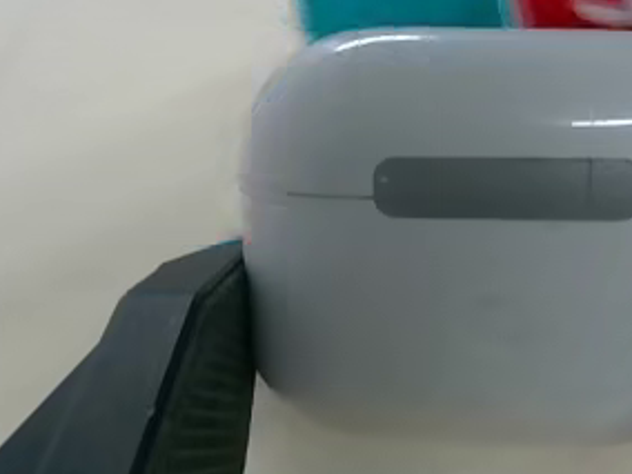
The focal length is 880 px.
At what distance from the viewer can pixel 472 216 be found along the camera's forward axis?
0.272 feet

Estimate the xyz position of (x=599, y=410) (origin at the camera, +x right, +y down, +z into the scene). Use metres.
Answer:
(0.029, 0.018, 0.087)

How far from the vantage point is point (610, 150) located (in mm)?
79

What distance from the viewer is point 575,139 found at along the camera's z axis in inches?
3.11

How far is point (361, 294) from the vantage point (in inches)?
3.45

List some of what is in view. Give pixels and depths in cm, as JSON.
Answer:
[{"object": "small glossy white rounded case", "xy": [497, 230], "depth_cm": 8.3}]

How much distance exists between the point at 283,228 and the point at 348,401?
19 mm

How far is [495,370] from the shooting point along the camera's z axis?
0.087 m

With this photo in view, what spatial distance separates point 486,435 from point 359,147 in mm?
33

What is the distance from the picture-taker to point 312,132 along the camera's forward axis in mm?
85

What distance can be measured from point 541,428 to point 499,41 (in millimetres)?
39

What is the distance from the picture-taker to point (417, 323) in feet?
0.286

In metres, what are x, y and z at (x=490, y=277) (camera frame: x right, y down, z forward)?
(0.017, 0.004, 0.085)

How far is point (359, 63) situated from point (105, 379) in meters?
0.037

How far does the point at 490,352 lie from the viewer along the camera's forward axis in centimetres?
8.7
